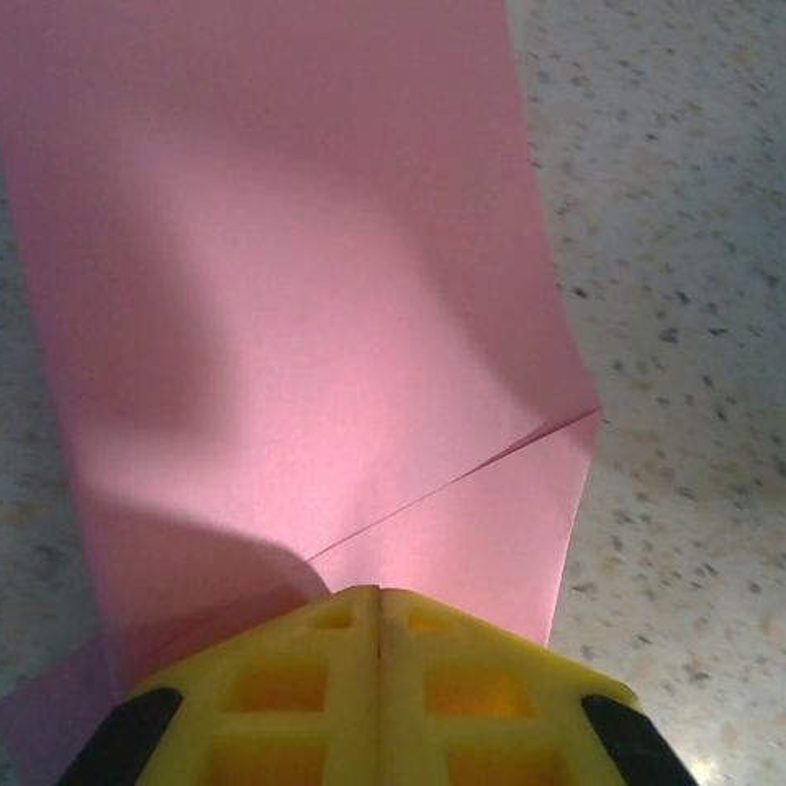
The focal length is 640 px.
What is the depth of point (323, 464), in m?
0.099
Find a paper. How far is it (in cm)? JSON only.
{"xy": [321, 388], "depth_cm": 10.1}
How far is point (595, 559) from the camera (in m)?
0.115
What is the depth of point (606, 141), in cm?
14.4
